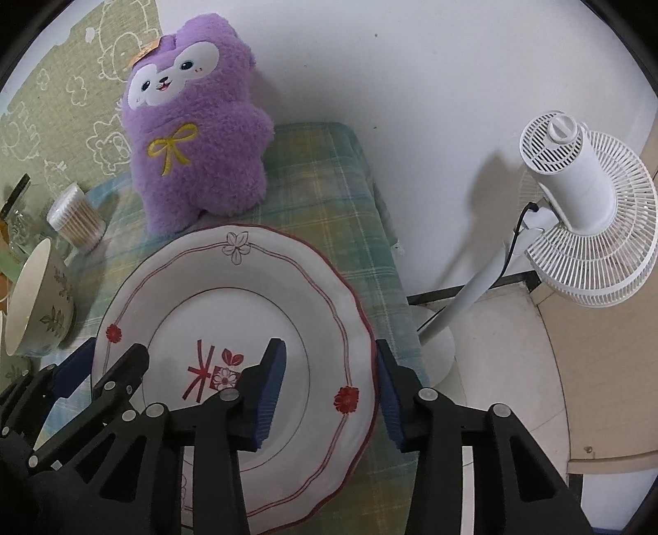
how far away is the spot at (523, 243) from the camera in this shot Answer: Somewhere near 11.3 inches.
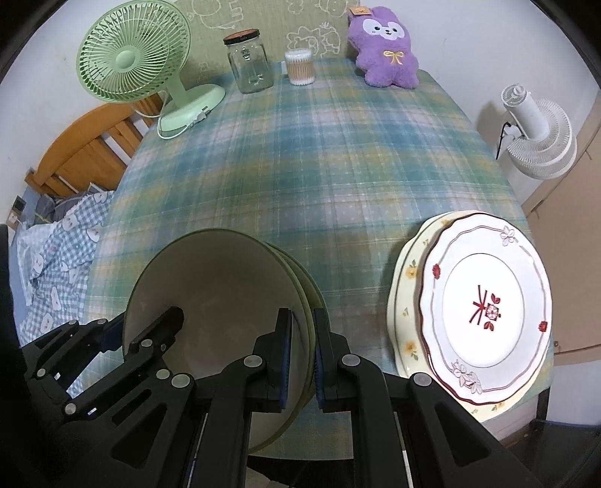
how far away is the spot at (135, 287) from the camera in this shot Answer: Somewhere near 4.9 inches.
